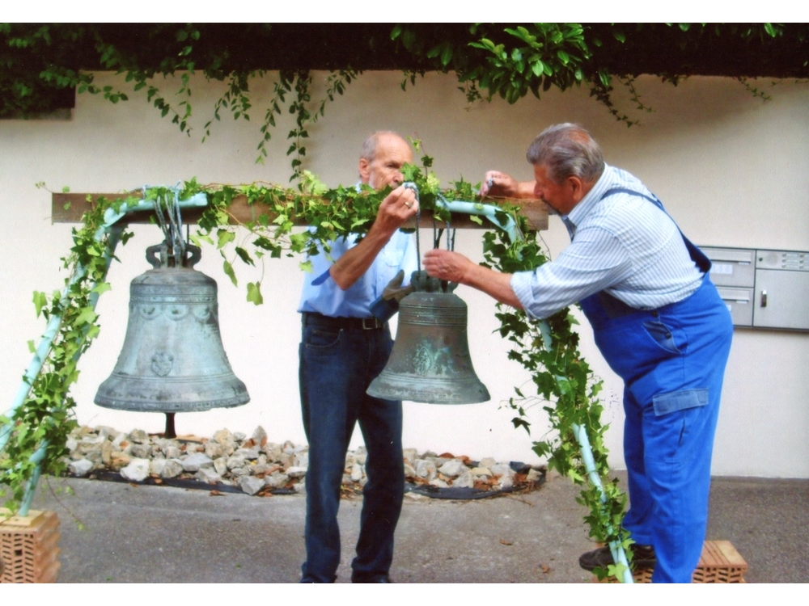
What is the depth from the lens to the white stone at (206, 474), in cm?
525.4
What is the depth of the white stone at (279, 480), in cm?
519.5
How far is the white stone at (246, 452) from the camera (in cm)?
546.1
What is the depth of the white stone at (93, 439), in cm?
561.3
